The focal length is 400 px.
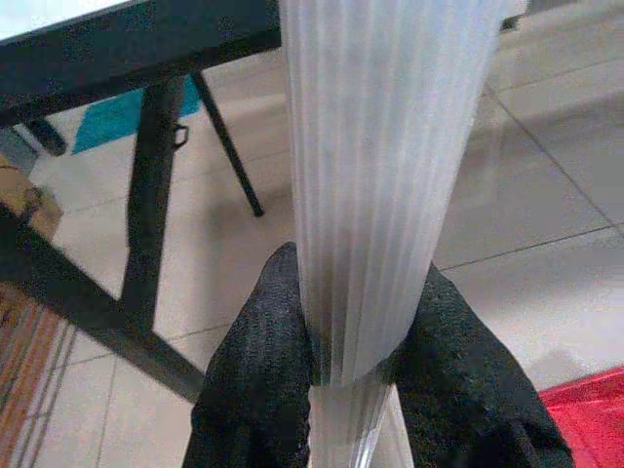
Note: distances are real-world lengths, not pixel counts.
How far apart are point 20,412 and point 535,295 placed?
41.78 inches

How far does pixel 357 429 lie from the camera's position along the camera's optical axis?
9.6 cm

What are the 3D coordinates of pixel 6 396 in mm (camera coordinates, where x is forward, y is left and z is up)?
(847, 666, -345)

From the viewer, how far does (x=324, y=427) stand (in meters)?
0.097

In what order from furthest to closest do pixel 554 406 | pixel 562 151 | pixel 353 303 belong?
1. pixel 562 151
2. pixel 554 406
3. pixel 353 303

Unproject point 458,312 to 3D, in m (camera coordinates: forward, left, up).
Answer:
(0.068, -0.025, -0.013)

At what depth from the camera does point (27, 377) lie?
85.1 centimetres

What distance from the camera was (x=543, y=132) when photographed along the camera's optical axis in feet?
3.291

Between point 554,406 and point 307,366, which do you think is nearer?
point 307,366

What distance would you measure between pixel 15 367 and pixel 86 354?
0.501ft

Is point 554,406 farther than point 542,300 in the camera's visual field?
No

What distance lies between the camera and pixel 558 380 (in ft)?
2.156

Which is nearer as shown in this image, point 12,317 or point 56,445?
point 56,445

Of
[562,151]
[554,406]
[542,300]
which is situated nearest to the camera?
[554,406]

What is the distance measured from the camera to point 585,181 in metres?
0.887

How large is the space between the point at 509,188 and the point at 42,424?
116.1 cm

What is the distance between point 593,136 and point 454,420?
114.8 centimetres

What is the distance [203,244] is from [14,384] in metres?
0.507

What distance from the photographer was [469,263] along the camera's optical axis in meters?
0.832

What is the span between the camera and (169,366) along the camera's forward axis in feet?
1.340

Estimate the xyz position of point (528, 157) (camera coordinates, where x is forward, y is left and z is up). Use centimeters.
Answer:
(96.5, -52.8, 19.4)

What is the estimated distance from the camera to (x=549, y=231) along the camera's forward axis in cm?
83.5

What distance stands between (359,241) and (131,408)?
915 millimetres
